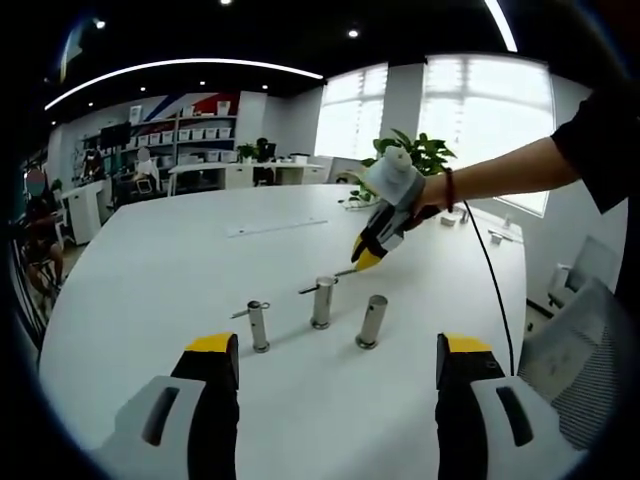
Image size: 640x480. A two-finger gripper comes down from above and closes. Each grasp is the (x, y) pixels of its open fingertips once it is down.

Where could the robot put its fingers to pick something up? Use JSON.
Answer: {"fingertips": [[287, 299], [350, 305]]}

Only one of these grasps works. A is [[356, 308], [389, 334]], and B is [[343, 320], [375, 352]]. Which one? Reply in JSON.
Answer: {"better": "A", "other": "misses"}

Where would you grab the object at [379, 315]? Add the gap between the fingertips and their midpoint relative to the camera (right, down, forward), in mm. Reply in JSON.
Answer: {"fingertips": [[354, 316], [390, 327]], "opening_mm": 41, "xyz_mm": [42, 85, 215]}

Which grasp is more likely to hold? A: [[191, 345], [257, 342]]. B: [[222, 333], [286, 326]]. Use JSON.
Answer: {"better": "B", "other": "finger_hits_object"}

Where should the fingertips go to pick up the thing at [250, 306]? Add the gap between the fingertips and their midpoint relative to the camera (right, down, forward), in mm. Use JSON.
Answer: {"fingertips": [[223, 326], [285, 325]], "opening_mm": 64, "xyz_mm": [-78, 82, 188]}

